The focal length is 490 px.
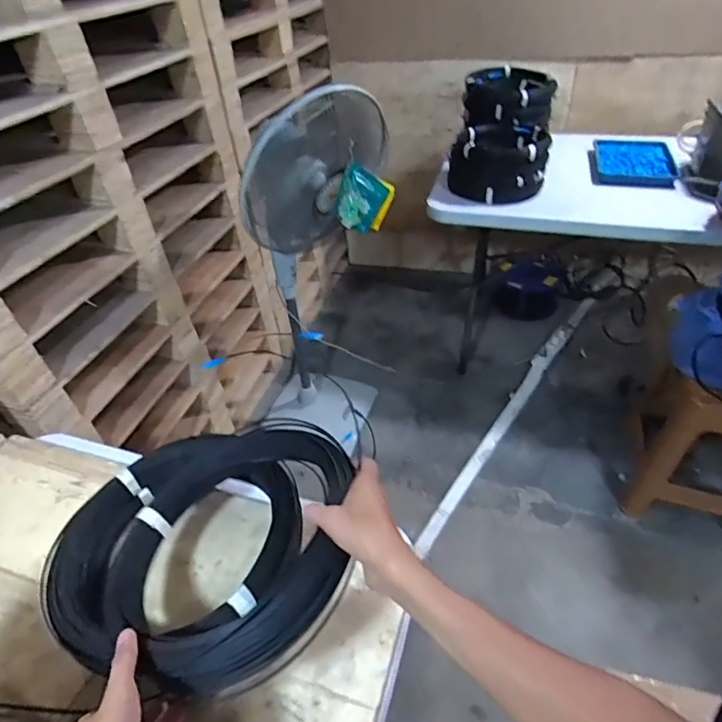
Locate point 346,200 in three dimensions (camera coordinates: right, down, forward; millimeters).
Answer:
(-34, -384, 1171)

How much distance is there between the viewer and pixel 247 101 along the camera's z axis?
199.6 cm

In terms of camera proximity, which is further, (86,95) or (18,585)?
(86,95)

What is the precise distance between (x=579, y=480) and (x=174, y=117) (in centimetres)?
176.7

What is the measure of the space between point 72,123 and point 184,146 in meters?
0.479

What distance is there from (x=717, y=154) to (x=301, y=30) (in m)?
1.950

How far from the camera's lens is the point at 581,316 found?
2.208 metres

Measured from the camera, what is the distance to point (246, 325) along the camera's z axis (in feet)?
6.246

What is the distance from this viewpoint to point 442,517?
1511 mm

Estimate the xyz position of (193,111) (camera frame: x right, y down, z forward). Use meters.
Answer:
(-0.504, -0.751, 1.476)

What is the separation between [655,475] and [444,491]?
2.114 ft

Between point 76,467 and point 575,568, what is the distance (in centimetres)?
128.7

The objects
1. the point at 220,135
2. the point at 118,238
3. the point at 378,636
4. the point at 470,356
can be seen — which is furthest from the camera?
the point at 470,356

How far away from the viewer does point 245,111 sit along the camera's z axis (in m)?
2.017

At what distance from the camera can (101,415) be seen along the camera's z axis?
129.0 centimetres

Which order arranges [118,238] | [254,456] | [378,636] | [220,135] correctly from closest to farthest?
[378,636], [254,456], [118,238], [220,135]

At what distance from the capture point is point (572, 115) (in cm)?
216.8

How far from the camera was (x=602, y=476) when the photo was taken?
5.548 feet

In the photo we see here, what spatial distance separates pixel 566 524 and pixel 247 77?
2.025 meters

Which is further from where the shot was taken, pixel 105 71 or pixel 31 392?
pixel 105 71

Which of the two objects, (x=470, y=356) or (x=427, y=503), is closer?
(x=427, y=503)

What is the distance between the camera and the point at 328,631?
0.601 meters

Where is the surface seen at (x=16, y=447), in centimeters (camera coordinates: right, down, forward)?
(-62.0, 15.6, 88.2)
